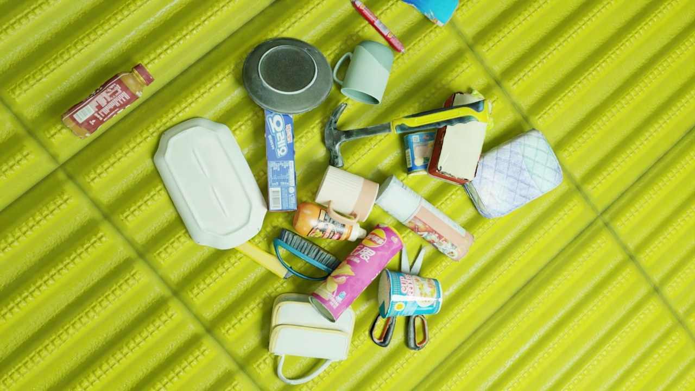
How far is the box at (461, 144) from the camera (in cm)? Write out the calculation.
Edge pixels: (471, 94), (449, 182)
Real size ≈ 17.8 cm
Size in the image = √((471 - 449)² + (182 - 94)²) = 91 px
Focal length ≈ 500 px
Depth = focal length × real size / size in the image = 500 × 17.8 / 91 = 97.8 cm
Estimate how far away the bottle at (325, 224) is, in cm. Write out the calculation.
Edge pixels: (293, 222), (366, 231)
Real size ≈ 14.8 cm
Size in the image = √((366 - 293)² + (231 - 222)²) = 74 px
Depth = focal length × real size / size in the image = 500 × 14.8 / 74 = 100.0 cm
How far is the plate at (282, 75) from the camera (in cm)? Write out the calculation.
Edge pixels: (242, 75), (332, 75)
Real size ≈ 17.5 cm
Size in the image = 332 - 242 = 90 px
Depth = focal length × real size / size in the image = 500 × 17.5 / 90 = 97.2 cm
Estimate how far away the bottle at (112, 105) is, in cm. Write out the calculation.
Edge pixels: (70, 129), (148, 71)
Real size ≈ 18.1 cm
Size in the image = √((148 - 70)² + (129 - 71)²) = 97 px
Depth = focal length × real size / size in the image = 500 × 18.1 / 97 = 93.3 cm
